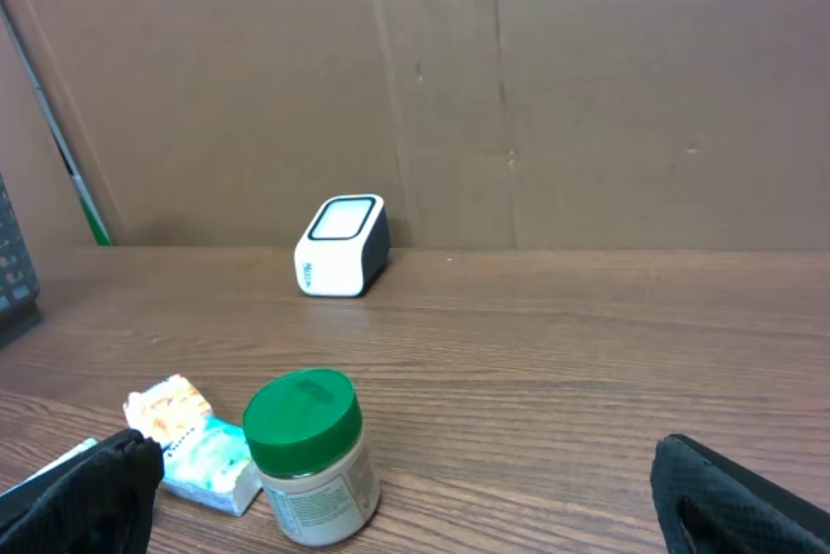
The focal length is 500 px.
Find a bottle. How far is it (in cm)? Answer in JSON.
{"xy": [302, 417], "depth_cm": 27.3}
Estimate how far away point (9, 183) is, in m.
0.890
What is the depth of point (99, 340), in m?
0.589
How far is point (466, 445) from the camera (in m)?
0.349
